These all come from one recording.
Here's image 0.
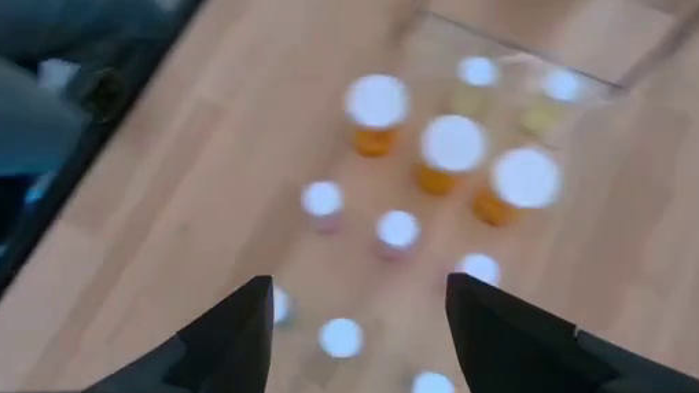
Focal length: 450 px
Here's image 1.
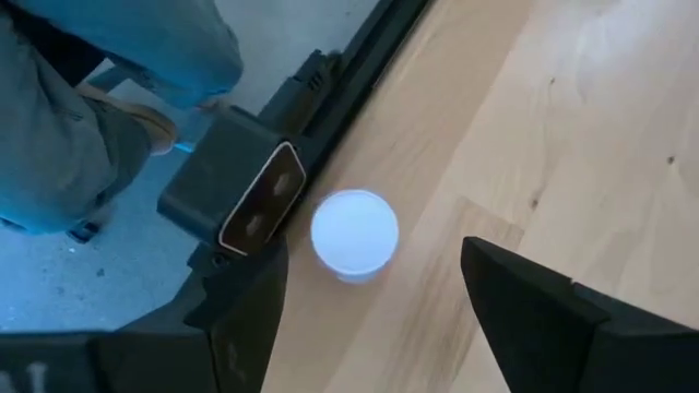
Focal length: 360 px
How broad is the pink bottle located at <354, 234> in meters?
Roughly 0.027 m
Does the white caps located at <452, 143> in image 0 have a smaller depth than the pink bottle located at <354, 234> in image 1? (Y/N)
N
